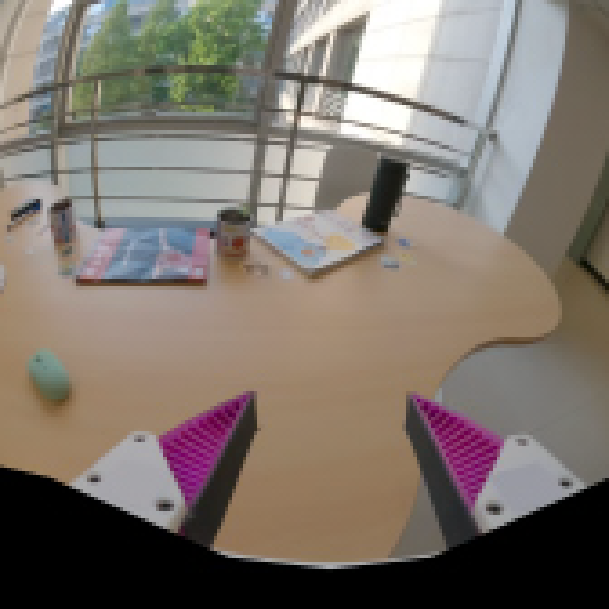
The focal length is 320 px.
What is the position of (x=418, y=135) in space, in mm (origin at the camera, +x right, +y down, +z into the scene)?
(757, -1133, 1823)

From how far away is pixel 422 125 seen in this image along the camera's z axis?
5.826 feet

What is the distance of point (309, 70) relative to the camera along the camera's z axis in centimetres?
150.9

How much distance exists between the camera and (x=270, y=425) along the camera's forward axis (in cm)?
37.9

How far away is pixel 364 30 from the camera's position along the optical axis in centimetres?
141.4

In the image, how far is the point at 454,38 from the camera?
1.680 m

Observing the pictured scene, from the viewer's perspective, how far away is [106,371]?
0.382 meters

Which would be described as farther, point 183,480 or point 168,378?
point 168,378

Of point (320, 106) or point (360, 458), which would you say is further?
point (320, 106)

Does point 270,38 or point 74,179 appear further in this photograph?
point 74,179

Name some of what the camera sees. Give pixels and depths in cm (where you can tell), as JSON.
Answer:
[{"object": "book", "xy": [317, 241], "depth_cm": 73.9}, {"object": "small pale green mouse", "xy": [52, 375]}, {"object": "colourful rectangular mouse mat", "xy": [143, 251], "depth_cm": 59.9}, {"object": "dark cup", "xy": [237, 233], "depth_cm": 60.9}, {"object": "wooden table", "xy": [324, 349], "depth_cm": 49.4}, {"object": "small bottle", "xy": [63, 230], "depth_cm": 55.5}]

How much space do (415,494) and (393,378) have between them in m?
0.190

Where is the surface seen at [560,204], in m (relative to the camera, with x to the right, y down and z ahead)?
(1.831, -0.690, 1.640)

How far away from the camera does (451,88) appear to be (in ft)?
6.126

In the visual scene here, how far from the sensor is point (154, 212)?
1933 millimetres

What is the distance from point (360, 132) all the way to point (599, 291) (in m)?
3.985

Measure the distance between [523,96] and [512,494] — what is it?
2387mm

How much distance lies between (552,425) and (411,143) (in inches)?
80.74
